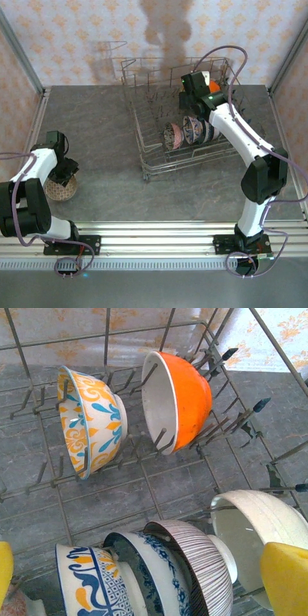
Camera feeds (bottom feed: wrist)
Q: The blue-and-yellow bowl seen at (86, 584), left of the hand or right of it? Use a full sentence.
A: Compared with the jaws, the blue-and-yellow bowl seen at (86, 584) is off to the left.
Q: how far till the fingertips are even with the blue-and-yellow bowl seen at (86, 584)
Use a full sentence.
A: The approach depth from the fingertips to the blue-and-yellow bowl seen at (86, 584) is about 4.7 cm.
